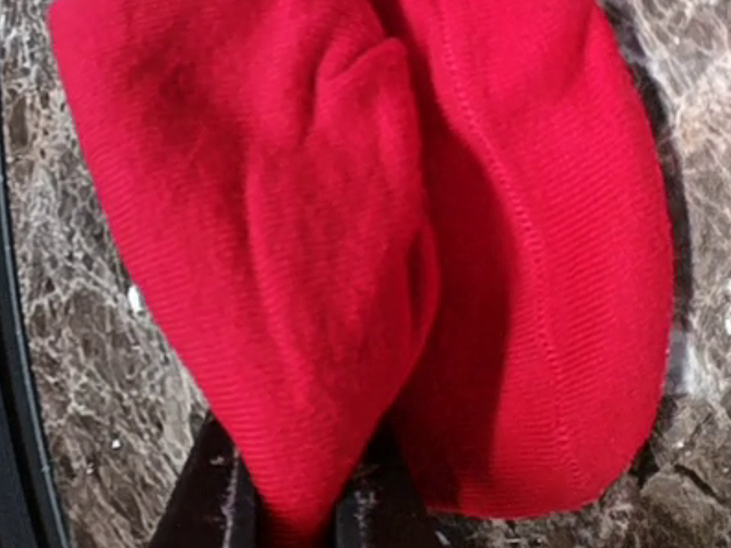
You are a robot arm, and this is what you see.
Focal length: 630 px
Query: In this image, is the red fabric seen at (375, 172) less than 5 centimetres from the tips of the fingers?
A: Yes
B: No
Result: A
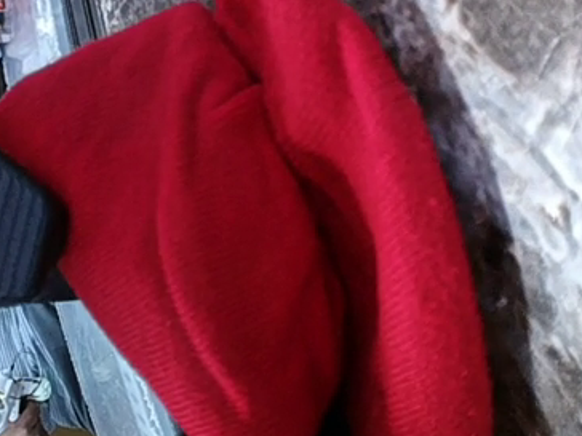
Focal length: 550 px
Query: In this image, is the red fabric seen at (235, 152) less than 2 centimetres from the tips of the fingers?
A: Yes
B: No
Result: B
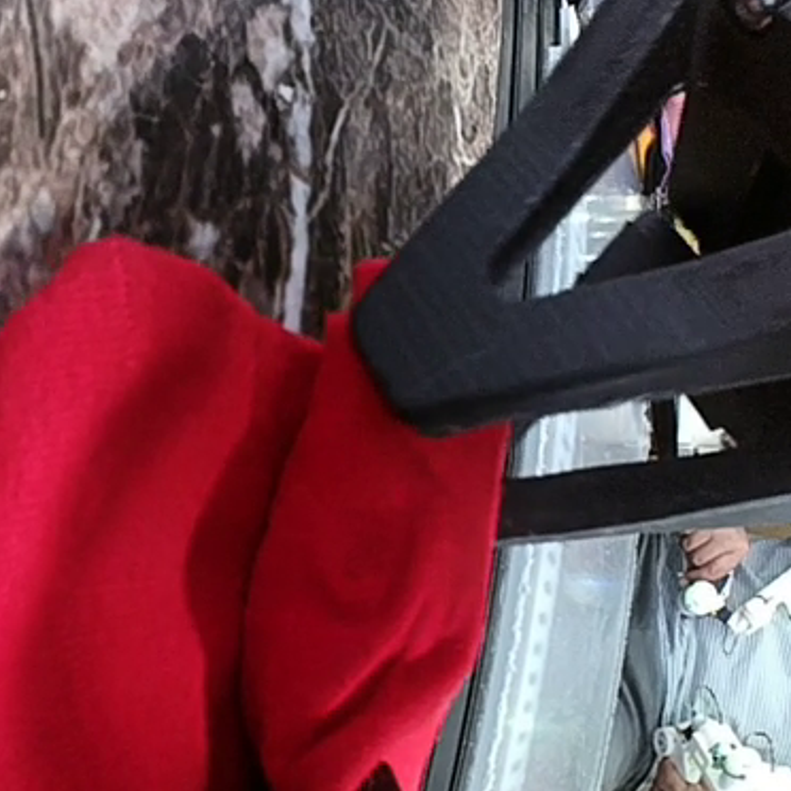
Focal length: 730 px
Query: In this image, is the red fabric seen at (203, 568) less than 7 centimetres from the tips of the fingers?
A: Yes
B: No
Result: A
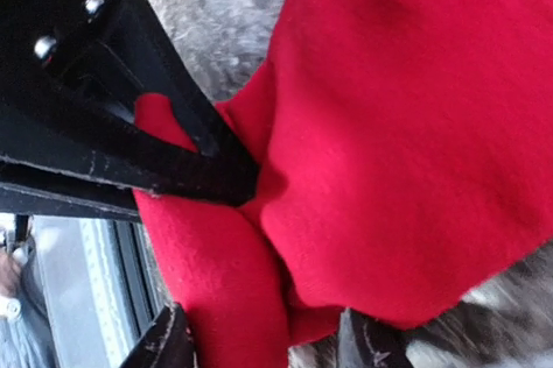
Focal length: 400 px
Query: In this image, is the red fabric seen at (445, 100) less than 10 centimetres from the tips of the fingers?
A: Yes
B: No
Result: A
